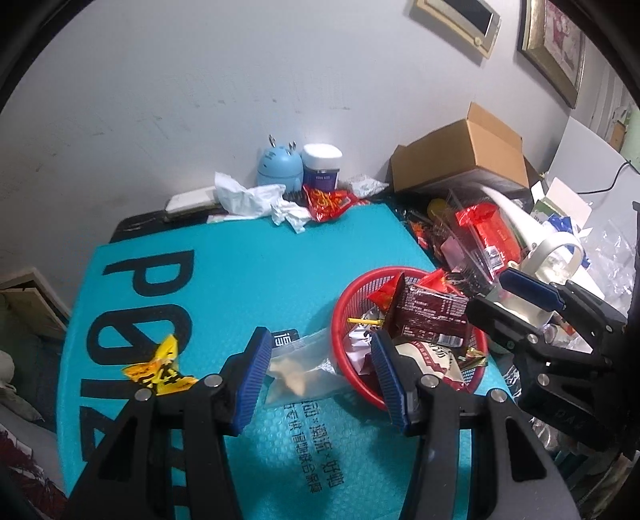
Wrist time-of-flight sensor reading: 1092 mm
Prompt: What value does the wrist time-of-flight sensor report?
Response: 1092 mm

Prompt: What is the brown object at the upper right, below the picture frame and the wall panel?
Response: A cardboard box

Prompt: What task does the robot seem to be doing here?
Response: Sorting wrapped snacks into a basket

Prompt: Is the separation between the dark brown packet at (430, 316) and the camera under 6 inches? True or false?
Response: false

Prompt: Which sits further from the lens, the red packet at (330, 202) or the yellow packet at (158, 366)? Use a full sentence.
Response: In this photo, of the yellow packet at (158, 366) and the red packet at (330, 202), the more distant one is the red packet.

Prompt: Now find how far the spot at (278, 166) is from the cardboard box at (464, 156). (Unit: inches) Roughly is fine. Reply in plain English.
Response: Straight-line distance, the cardboard box at (464, 156) to the spot at (278, 166): 12 inches.

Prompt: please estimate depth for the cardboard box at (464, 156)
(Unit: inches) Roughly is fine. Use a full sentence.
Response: The distance from the camera to the cardboard box at (464, 156) is 12 inches.

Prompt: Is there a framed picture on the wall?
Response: Yes, at the top right

